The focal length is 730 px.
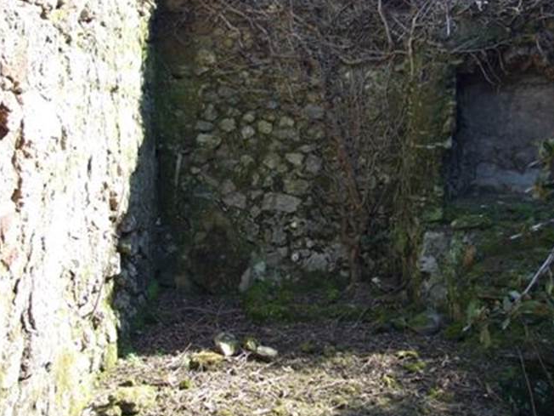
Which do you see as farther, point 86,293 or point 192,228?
point 192,228

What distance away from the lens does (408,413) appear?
11.4 feet

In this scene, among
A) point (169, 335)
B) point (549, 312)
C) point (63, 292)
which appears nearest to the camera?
point (549, 312)

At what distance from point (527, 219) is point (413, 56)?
4.79ft

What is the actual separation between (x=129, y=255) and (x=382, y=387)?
5.83 feet

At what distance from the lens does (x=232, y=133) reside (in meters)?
5.57

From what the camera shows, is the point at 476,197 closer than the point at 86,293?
No

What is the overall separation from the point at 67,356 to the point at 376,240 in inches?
102

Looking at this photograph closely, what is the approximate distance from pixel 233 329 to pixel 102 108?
1.63 meters

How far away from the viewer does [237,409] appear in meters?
3.56

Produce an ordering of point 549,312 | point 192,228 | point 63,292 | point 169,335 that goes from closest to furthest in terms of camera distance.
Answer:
point 549,312, point 63,292, point 169,335, point 192,228

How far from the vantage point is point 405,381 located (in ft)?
12.6

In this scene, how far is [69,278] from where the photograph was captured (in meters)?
3.47

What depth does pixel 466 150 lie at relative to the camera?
532 centimetres

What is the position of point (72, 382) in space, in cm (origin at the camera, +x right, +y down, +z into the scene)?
(-97, 82, 350)

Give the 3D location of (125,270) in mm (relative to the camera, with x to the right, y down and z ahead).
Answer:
(-925, 378, 4498)

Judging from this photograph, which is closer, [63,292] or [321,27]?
[63,292]

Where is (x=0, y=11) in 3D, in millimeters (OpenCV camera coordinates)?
(-1006, -715, 2668)

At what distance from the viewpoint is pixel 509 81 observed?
17.3 feet

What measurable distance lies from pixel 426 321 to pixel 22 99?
279 centimetres

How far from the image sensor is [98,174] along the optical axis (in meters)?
3.96

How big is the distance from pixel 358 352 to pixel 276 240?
4.67 ft

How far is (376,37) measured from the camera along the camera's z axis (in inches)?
216
